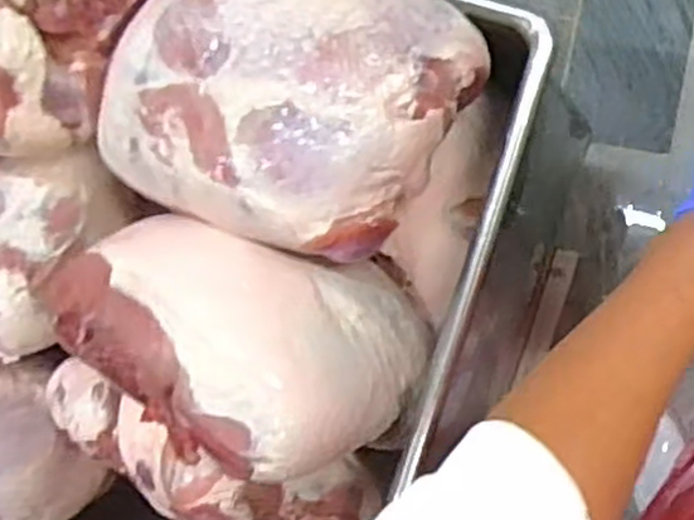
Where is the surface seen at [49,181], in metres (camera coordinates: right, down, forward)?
(-0.260, -0.072, 0.863)

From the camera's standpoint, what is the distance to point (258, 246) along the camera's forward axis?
761 millimetres

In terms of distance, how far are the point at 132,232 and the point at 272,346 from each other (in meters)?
0.167

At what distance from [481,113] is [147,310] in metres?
0.353

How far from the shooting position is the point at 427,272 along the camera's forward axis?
0.849 metres

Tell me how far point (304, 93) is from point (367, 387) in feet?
0.845

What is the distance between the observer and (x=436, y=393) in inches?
29.98

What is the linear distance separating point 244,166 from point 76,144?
0.203 m

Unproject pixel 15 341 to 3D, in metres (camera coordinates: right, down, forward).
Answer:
(-0.302, 0.077, 0.911)

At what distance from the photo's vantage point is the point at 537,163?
1.069 m

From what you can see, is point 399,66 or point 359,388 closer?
point 399,66

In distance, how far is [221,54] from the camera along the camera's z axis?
71.0 cm

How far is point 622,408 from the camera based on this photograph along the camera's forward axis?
1.258 ft

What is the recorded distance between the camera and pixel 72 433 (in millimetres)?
929

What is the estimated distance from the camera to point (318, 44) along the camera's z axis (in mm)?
685

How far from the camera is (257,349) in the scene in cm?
72.2

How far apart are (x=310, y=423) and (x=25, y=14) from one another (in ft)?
1.321

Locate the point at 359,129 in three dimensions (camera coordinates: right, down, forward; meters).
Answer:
(0.013, -0.103, 0.686)

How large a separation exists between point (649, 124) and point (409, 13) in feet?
2.512
